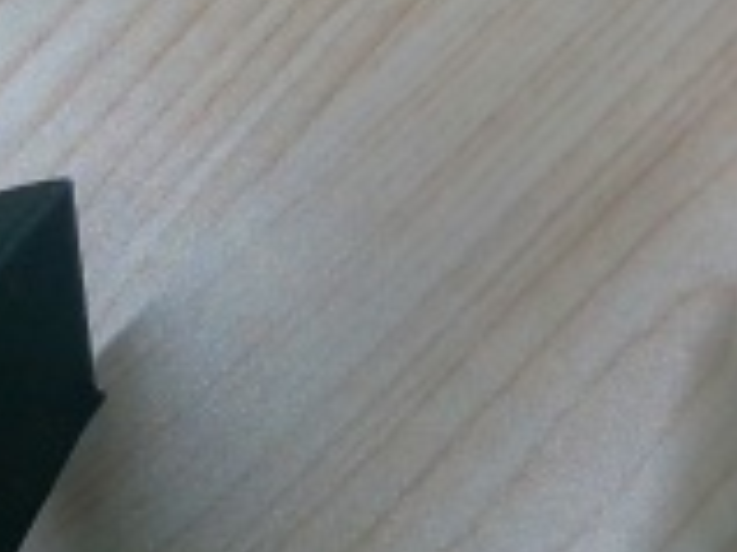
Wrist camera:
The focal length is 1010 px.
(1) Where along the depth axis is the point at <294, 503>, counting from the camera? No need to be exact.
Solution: 10 cm
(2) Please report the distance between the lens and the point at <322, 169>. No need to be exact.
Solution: 12 cm
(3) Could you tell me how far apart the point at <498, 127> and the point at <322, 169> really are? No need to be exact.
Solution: 2 cm
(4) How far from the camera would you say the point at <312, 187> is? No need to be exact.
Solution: 11 cm
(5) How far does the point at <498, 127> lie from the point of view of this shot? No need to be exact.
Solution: 12 cm
